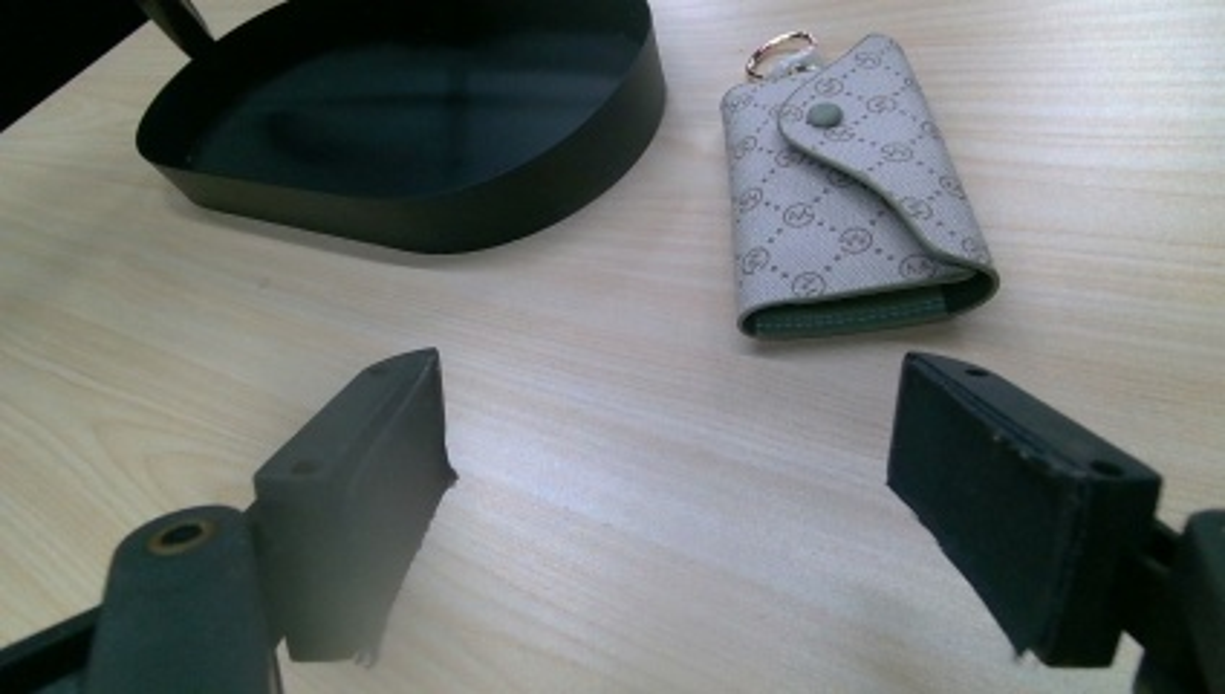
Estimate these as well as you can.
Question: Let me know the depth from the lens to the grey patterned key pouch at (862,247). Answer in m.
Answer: 0.167 m

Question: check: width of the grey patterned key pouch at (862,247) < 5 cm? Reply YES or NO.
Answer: NO

